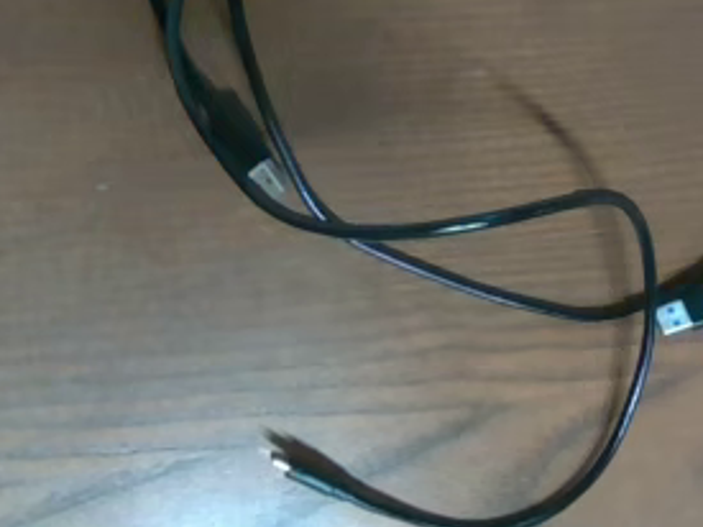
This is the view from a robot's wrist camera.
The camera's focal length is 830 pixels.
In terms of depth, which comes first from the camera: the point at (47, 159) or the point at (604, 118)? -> Of the two, the point at (47, 159) and the point at (604, 118), the one nearest the camera is the point at (47, 159).
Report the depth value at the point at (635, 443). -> In this image, the depth of the point at (635, 443) is roughly 12.9 in.
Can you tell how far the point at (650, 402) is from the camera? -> The point at (650, 402) is at a depth of 13.0 in.
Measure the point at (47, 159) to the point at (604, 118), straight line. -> The direct distance between the point at (47, 159) and the point at (604, 118) works out to 8.2 in.
